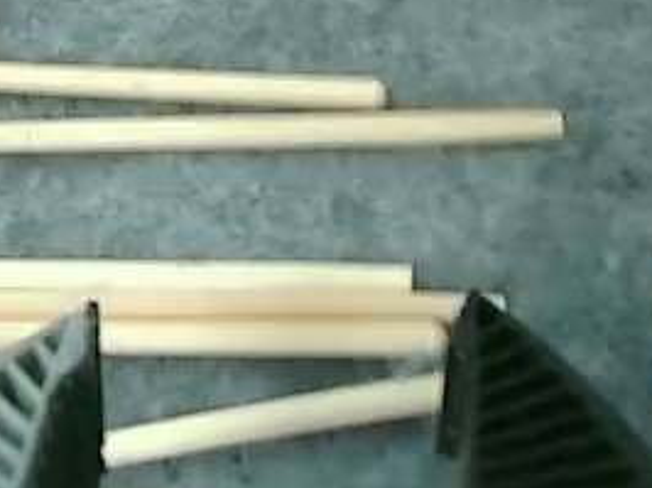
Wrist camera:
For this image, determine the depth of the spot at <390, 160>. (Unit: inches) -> Somewhere near 7.6 inches.
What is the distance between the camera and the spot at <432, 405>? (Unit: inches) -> Estimated at 6.8 inches.
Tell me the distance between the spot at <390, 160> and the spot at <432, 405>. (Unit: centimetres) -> ~4.4 centimetres
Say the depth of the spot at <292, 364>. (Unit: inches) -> Roughly 7.1 inches.
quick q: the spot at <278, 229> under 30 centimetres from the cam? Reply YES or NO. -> YES.
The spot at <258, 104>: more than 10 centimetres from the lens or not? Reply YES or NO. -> YES.
